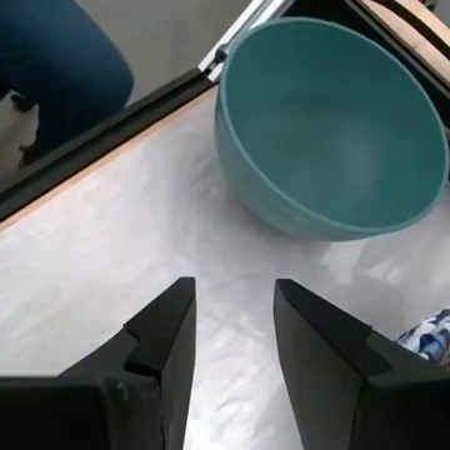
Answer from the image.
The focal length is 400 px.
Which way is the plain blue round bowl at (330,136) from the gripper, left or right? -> right
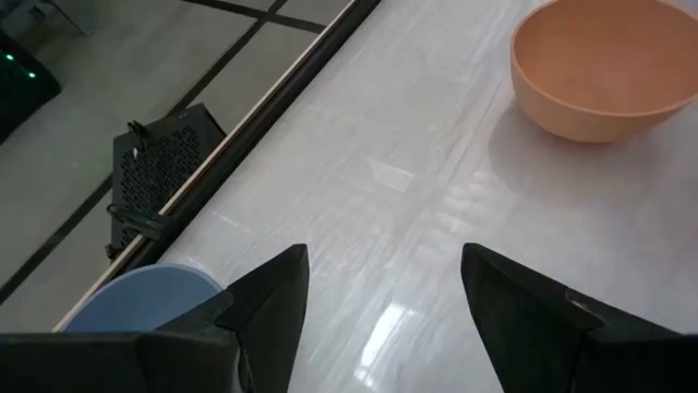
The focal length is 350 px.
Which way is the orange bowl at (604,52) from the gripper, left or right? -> right
